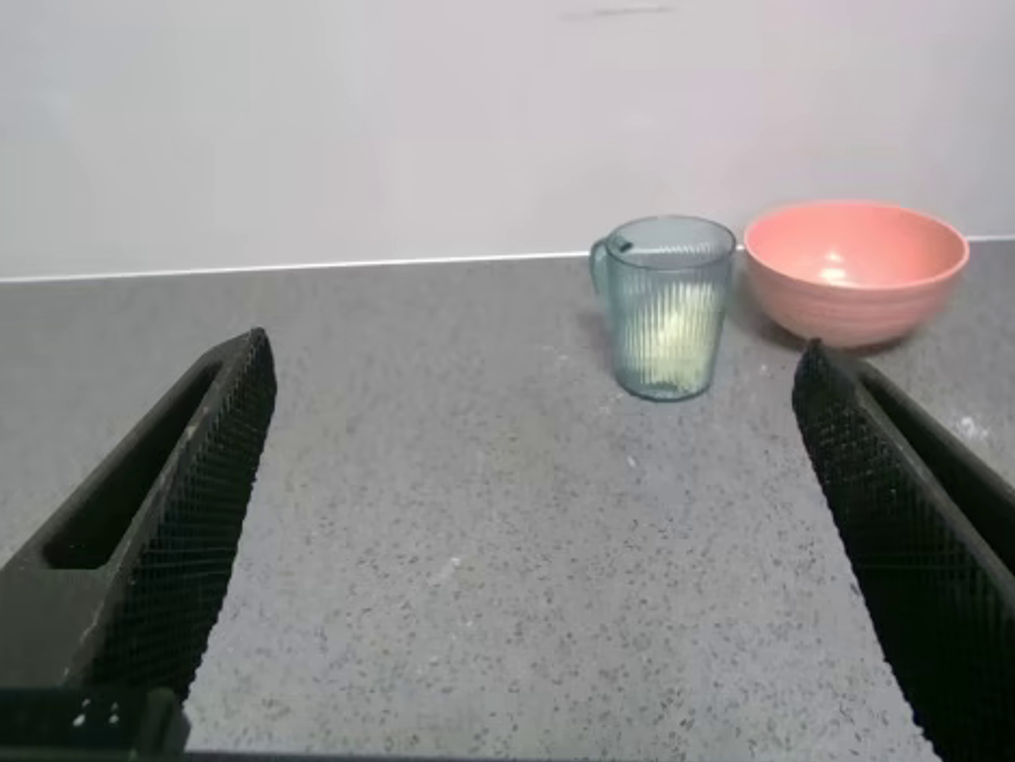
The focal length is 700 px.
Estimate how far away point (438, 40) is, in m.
0.62
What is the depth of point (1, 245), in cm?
81.2
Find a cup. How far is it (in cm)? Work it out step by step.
Position in the image: (667, 308)
Edges: (662, 217), (662, 401)
Apparent size = 401 − 217 = 184 px
Real size ≈ 13.2 cm
Distance = focal length × real size / apparent size = 700 × 13.2 / 184 = 50.2 cm
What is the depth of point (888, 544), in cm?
9.4
